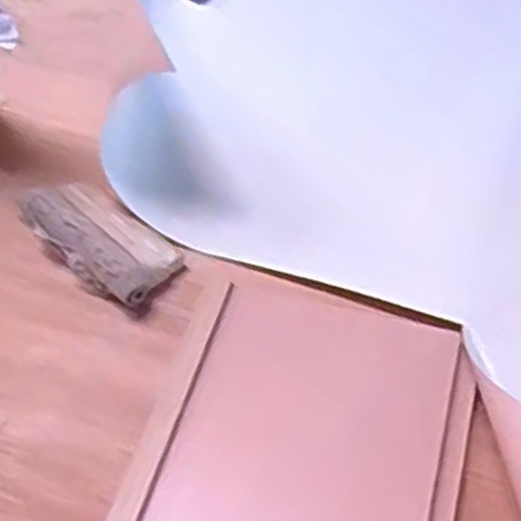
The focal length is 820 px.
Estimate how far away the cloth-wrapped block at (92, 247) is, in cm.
86.9
